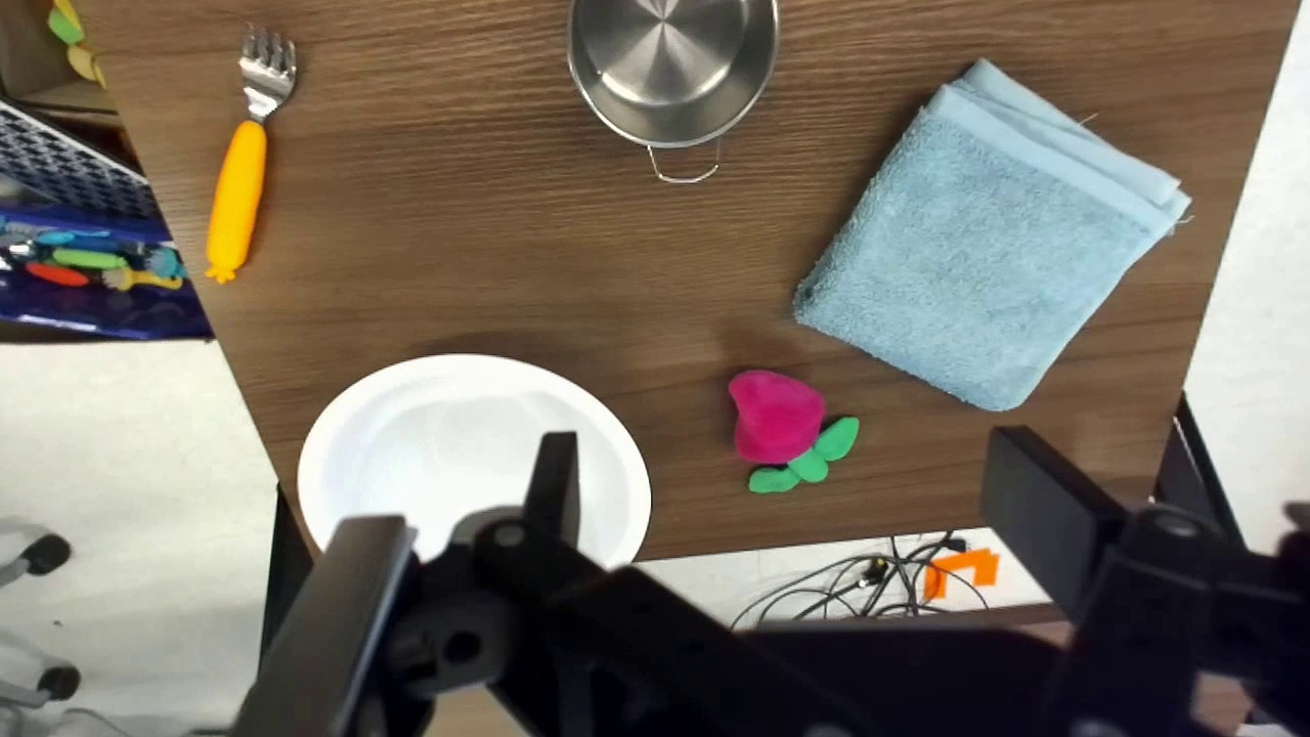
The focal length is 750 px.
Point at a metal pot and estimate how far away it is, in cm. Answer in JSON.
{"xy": [673, 68], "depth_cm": 38.6}
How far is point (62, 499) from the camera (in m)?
1.471
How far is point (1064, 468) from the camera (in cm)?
13.9
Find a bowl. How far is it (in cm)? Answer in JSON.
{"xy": [440, 440], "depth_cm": 49.5}
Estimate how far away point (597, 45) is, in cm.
38.0
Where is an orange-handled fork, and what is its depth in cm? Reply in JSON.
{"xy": [236, 194], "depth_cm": 41.2}
